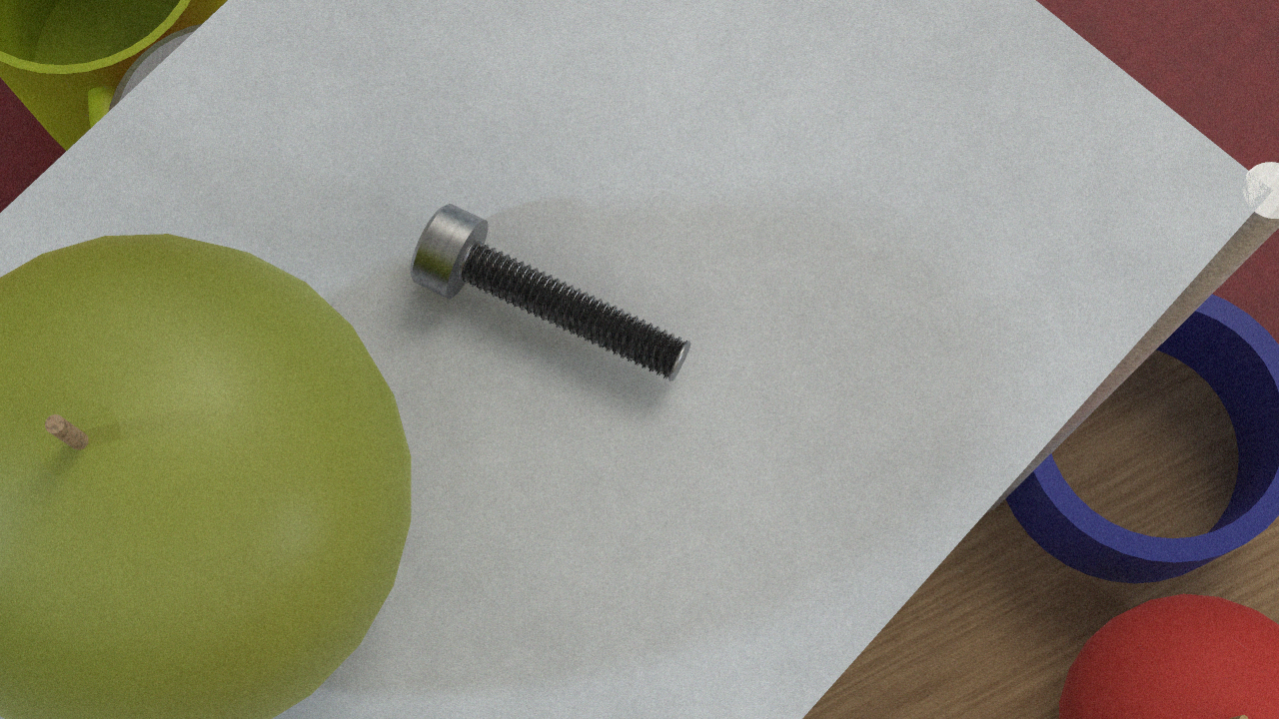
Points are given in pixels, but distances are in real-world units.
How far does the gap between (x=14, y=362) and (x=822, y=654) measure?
139 mm

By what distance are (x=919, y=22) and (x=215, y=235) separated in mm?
134

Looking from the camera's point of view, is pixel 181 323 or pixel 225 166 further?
pixel 225 166

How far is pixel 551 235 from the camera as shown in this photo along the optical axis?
1.065 feet

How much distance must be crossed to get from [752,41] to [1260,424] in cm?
33.0

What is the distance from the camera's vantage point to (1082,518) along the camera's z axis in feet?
1.857

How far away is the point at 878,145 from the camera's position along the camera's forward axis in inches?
12.93

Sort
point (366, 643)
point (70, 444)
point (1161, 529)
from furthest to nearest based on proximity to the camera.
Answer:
point (1161, 529) > point (366, 643) > point (70, 444)

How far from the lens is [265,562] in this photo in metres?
0.247

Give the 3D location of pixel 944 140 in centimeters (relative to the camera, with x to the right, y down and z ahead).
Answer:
(5.5, -4.0, 32.9)

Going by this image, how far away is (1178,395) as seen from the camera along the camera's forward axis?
2.051 ft

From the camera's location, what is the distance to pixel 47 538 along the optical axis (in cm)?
24.0

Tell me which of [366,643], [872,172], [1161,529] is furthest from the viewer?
[1161,529]

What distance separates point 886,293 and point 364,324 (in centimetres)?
9.3

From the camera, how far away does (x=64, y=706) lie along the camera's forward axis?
0.250 m

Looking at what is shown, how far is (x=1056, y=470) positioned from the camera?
22.44 inches

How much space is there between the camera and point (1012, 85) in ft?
1.086

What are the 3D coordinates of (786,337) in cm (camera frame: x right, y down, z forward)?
(2.6, -0.4, 31.9)

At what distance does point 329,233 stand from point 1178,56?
426 mm

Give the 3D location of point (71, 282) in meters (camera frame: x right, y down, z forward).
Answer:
(-0.080, -0.011, 0.255)

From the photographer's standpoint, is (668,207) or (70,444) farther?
(668,207)
